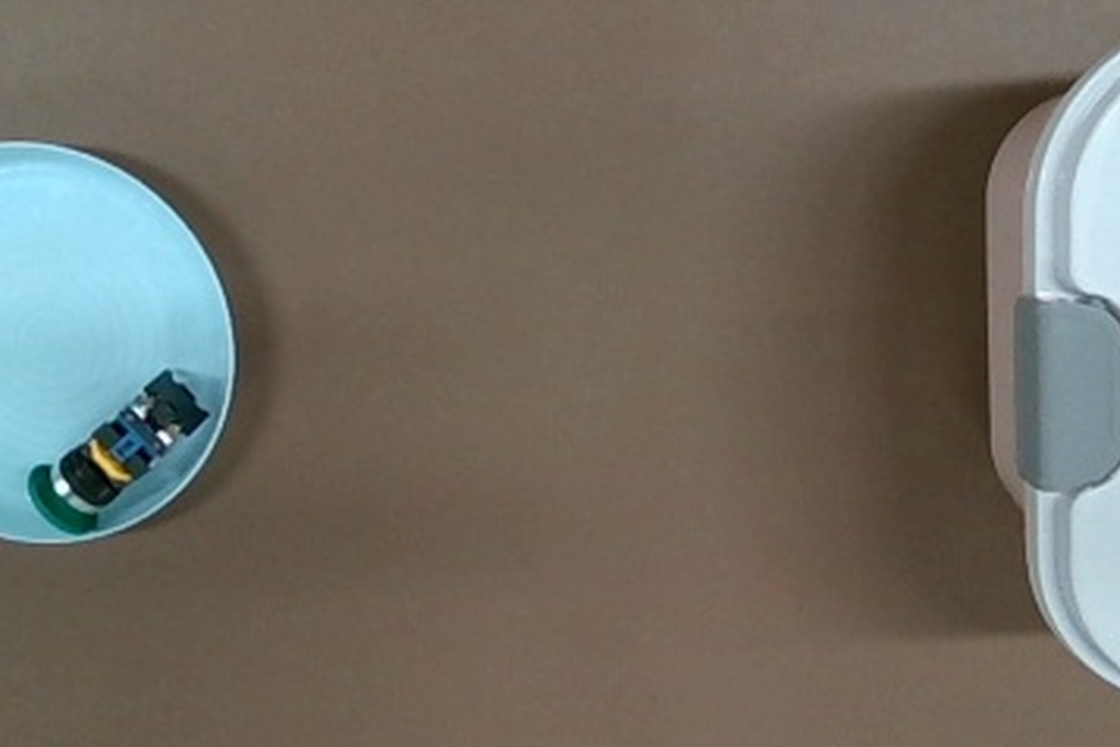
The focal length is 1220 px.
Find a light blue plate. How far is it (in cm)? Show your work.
Location: (20, 287)
Edge pixels: (32, 145), (32, 541)
Apparent span = 541 - 145 = 396 px
Real span ≈ 18.3 cm
Distance = focal length * real span / apparent span = 1220 * 18.3 / 396 = 56.4 cm
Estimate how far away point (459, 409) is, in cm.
56.6
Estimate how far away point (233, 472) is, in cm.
57.6
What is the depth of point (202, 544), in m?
0.582
